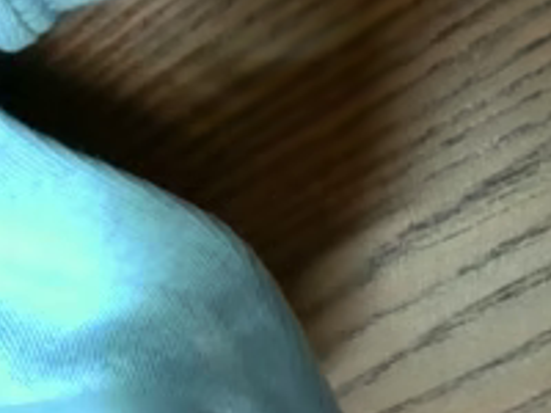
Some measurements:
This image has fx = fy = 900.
At what distance from the camera does the spot at pixel (304, 221) appear? A rough figure will do. Spell it out. -> twelve centimetres
Checking: how far is the spot at pixel (230, 64) from my camera right now? A rough figure will do. Spell it out. -> eleven centimetres
Guess how far the spot at pixel (466, 207) is from the lens. A rough figure will do. Spell it out. -> twelve centimetres
How far from the camera would you say the spot at pixel (111, 260) is? A rough figure will do. Spell it out. -> twelve centimetres
What's the range from the camera to the spot at pixel (97, 141)? A rough figure will do. Spell it out. -> twelve centimetres
Estimate the camera's range to the spot at pixel (524, 183). A rough figure will do. Spell it out. -> twelve centimetres
How far is the spot at pixel (524, 183) located from the spot at pixel (304, 221)? A rough figure will do. Spell it out. -> three centimetres
Estimate the camera's range to the spot at pixel (158, 373). A rough figure will do. Spell it out. -> thirteen centimetres
